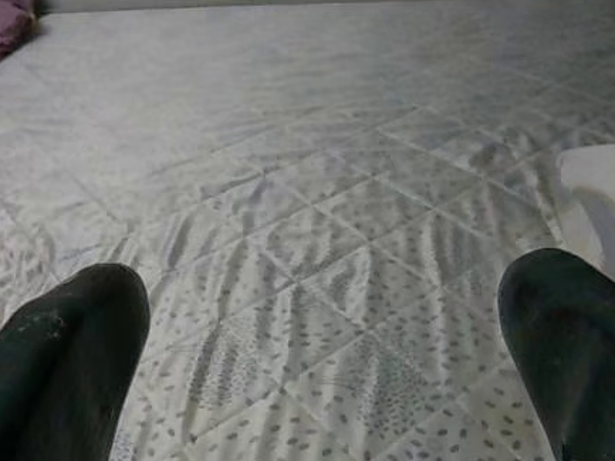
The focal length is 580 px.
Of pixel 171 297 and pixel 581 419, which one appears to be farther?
pixel 171 297

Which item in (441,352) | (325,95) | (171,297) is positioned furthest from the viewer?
(325,95)

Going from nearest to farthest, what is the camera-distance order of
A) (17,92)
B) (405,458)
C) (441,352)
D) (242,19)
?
(405,458)
(441,352)
(17,92)
(242,19)

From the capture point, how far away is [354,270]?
59.9 cm

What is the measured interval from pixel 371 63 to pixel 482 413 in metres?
0.68

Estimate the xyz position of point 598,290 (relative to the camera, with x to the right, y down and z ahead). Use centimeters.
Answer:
(4.1, 0.9, 8.3)

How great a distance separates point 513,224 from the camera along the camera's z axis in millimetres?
641

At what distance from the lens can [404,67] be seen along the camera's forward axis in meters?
0.97

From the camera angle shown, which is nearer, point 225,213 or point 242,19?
point 225,213

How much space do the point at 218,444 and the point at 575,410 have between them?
0.41m

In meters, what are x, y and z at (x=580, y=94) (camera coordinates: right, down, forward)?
(0.396, -0.198, 0.863)

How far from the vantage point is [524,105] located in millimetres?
848

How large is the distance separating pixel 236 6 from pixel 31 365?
131.2 cm

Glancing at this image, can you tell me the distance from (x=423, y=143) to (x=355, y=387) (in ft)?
1.33

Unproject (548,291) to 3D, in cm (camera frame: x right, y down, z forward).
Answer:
(3.7, 0.9, 8.9)

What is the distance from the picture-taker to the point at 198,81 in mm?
983

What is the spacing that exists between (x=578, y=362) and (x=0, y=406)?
0.07 metres

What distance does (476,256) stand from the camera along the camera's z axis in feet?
1.98

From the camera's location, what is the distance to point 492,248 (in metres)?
0.61

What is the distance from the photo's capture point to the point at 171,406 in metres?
0.48

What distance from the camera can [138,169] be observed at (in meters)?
0.78

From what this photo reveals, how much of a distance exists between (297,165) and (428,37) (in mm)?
456

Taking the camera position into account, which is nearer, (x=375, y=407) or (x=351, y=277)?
(x=375, y=407)
